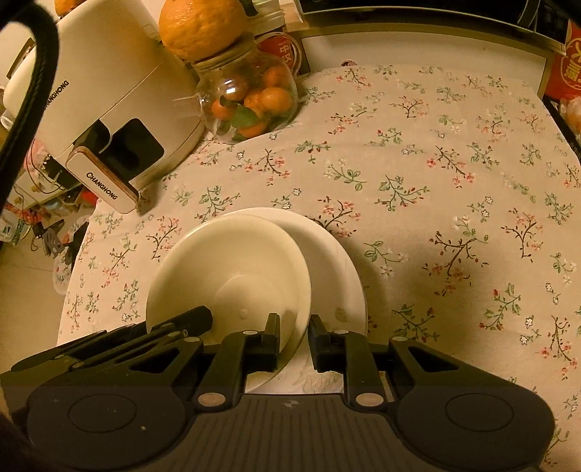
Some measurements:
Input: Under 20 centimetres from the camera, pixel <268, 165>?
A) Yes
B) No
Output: B)
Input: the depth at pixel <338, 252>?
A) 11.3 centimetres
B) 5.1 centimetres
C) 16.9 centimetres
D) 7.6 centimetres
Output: C)
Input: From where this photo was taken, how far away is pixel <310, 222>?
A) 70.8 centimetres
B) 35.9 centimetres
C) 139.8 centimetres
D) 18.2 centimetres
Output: D)
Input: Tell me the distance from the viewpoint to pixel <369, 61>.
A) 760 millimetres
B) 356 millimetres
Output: B)
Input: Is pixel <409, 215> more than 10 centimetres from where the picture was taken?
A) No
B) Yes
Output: B)
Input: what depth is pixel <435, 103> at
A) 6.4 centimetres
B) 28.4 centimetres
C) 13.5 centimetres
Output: B)
